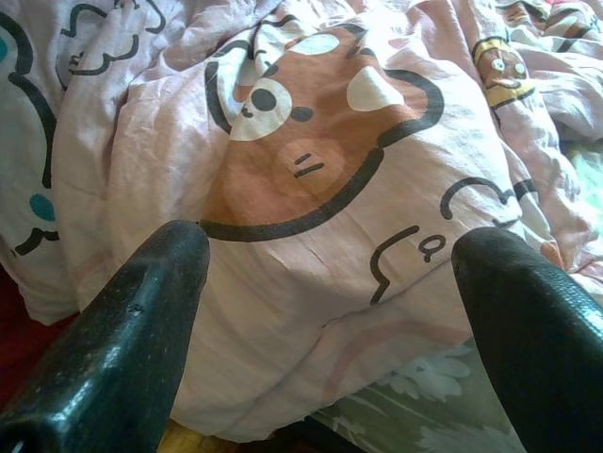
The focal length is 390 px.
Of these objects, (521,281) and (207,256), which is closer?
(521,281)

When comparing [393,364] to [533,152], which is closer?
[393,364]

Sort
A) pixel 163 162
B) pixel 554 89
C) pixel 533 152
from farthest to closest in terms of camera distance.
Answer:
pixel 554 89
pixel 533 152
pixel 163 162

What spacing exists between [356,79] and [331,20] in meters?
0.200

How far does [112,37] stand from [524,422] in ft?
1.185

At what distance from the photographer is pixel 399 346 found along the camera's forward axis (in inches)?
9.16

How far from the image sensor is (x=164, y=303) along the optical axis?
7.1 centimetres

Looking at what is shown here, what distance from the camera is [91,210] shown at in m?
0.295

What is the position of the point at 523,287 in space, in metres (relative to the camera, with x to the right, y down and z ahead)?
(0.042, 0.012, 0.072)

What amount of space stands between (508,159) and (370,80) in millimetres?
137

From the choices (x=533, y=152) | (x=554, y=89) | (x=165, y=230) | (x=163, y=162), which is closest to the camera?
(x=165, y=230)

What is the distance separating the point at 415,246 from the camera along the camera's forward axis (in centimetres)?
21.0

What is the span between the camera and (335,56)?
0.293 m

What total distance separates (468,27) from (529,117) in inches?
4.55

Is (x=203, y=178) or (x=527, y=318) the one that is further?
(x=203, y=178)

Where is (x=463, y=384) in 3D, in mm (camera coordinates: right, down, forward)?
(112, 112, 264)

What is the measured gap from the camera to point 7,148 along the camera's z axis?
31.5cm

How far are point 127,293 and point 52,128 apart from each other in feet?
1.009

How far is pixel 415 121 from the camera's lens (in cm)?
23.1

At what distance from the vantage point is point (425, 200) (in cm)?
21.4

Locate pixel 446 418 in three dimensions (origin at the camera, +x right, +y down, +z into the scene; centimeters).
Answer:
(10.7, 14.5, 28.2)

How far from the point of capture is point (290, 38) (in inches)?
14.35

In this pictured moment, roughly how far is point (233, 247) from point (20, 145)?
221mm
